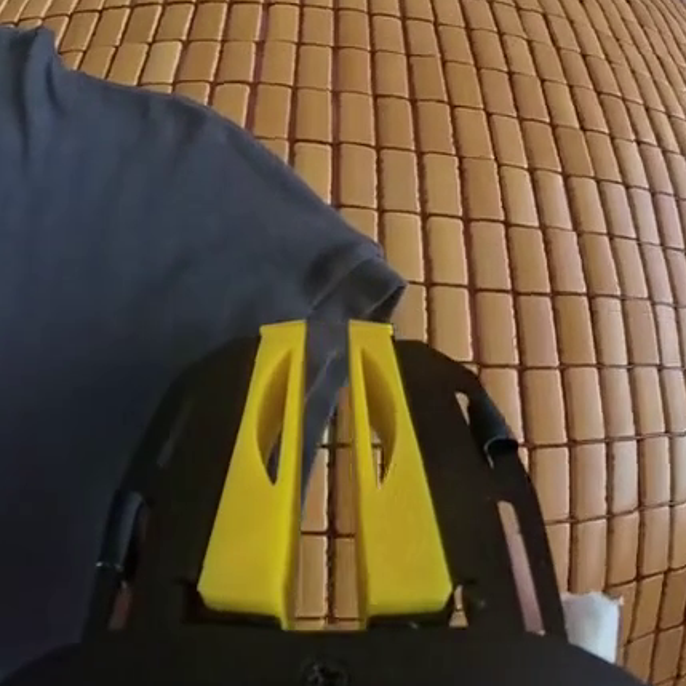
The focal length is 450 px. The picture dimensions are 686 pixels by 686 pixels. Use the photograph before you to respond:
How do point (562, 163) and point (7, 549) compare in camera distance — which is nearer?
point (7, 549)

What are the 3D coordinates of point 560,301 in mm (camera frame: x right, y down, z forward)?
(127, -23, 243)

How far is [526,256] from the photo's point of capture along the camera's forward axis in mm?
246

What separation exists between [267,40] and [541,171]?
0.202 metres

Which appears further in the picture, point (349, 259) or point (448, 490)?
point (349, 259)

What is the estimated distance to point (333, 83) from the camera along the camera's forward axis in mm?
258

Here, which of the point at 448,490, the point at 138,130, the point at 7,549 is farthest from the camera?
the point at 138,130

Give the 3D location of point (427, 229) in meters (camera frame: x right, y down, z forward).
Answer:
(0.048, -0.063, 0.244)

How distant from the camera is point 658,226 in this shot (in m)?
0.266

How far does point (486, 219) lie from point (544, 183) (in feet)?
0.177

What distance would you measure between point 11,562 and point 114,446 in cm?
8.9

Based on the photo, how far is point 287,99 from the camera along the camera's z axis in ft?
0.820

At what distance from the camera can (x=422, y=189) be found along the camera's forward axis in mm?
249

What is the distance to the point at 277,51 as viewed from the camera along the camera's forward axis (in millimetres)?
257

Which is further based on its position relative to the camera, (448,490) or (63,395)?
(63,395)

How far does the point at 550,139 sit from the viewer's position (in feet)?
0.877

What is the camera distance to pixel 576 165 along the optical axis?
265mm

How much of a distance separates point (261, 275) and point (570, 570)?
22.9 cm

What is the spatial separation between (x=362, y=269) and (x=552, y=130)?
183mm

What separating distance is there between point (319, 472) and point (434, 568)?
0.149 metres

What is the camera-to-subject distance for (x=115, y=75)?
24.2 cm

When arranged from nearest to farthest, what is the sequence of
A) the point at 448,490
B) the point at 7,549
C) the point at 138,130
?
1. the point at 448,490
2. the point at 7,549
3. the point at 138,130

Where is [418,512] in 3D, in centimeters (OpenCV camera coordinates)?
(1.3, 2.8, 7.1)
